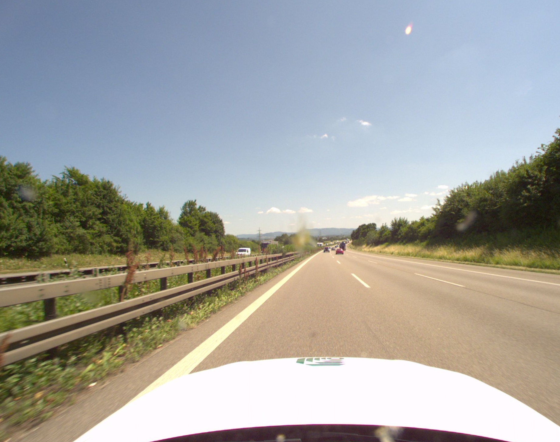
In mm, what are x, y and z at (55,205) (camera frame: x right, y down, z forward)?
(-23460, -1437, 34734)

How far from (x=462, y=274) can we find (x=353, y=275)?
19.9 ft

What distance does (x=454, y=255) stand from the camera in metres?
32.0

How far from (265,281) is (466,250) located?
2944 cm

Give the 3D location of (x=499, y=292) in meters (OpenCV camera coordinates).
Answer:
(7.30, 2.34, 8.74)

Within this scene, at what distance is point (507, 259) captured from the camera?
21.4m

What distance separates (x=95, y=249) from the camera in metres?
38.1

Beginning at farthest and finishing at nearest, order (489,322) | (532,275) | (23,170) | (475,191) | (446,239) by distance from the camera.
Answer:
(446,239)
(475,191)
(23,170)
(532,275)
(489,322)

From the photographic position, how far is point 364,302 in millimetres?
7835

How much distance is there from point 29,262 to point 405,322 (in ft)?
111

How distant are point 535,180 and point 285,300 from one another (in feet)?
97.5

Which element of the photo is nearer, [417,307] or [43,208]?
[417,307]

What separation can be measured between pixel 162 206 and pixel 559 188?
191 feet

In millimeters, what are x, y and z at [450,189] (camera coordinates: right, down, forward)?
(26549, -4774, 43065)

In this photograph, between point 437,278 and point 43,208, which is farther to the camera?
point 43,208

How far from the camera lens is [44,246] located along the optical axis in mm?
30205

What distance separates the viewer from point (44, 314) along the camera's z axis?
4.61 meters

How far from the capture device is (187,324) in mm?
5808

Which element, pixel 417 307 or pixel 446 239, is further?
pixel 446 239

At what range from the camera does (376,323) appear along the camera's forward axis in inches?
221

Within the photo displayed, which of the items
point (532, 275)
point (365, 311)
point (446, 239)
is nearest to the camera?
point (365, 311)

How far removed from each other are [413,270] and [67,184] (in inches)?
1534

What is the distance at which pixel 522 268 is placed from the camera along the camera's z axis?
17.0 meters
